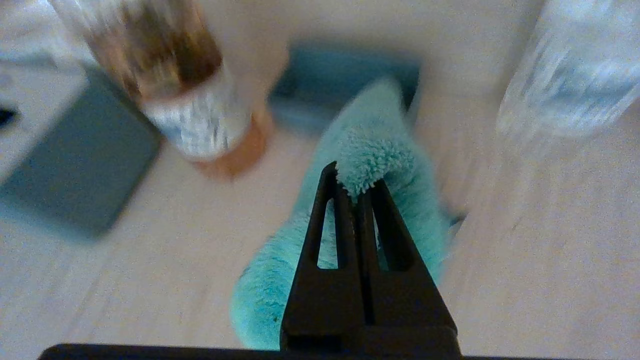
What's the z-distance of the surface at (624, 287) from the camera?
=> 0.181 m
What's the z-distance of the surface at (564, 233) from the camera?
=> 0.201 m
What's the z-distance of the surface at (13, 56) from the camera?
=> 0.268 m
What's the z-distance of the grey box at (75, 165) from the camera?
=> 0.228 m
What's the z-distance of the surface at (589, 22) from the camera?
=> 0.152 m
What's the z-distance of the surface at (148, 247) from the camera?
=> 0.249 m
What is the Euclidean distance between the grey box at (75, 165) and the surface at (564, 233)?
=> 0.330 m
